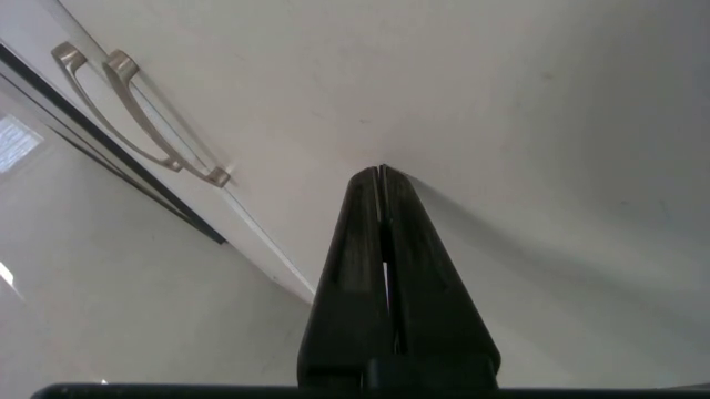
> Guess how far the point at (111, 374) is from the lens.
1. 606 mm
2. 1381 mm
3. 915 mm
3.
